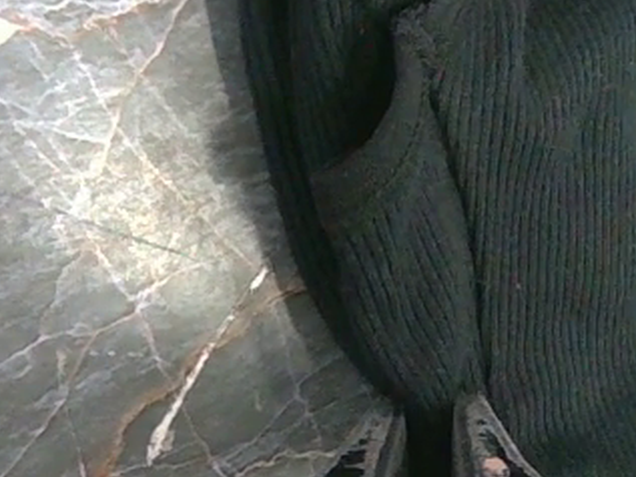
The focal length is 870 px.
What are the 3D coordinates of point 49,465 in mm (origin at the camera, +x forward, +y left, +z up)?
(125, 37, -32)

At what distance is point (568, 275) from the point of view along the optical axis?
149 millimetres

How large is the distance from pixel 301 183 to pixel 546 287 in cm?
4.7

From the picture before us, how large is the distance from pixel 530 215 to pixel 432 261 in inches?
0.86

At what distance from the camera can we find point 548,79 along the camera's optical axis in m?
0.142

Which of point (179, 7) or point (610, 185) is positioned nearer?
point (179, 7)

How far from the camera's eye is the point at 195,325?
0.132 m

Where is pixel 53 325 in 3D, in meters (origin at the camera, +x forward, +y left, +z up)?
(0.123, 0.036, -0.012)

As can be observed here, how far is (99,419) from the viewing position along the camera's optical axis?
0.127 metres

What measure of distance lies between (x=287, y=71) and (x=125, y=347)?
0.151ft

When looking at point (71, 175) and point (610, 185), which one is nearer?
point (71, 175)

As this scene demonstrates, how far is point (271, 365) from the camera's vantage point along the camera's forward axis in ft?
0.456

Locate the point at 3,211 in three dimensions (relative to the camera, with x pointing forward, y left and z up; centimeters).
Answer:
(11.9, 4.0, 0.3)

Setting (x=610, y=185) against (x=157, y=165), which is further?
(x=610, y=185)

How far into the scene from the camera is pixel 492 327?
0.469ft

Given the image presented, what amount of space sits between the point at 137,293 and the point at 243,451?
31mm

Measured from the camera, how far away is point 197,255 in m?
0.132

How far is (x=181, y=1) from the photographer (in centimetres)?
12.7

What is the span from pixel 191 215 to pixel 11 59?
1.21 inches

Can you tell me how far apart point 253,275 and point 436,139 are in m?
0.035

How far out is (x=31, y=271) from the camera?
12.1 centimetres
